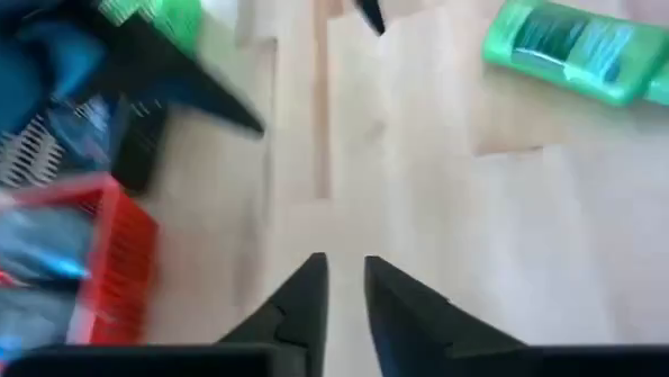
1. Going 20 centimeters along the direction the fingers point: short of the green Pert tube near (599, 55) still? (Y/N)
N
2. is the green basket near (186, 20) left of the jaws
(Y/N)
Y
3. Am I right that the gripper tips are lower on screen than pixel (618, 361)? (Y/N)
N
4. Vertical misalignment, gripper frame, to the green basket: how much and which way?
up by 10.1 centimeters
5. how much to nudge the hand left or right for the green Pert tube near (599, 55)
right by 13.7 centimeters
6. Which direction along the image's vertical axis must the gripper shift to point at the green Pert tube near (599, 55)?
up
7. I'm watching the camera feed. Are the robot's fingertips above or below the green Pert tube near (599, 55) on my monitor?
below
